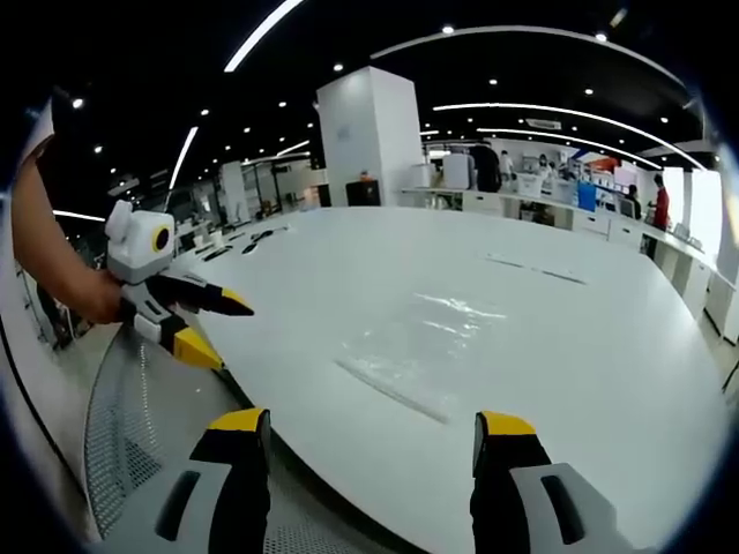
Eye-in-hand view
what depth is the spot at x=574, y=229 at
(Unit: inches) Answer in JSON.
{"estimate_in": 63.4}
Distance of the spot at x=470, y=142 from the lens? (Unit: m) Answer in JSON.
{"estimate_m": 4.897}
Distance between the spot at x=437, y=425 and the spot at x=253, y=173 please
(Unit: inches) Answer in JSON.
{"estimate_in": 262.5}
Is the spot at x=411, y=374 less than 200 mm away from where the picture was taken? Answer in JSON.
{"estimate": false}
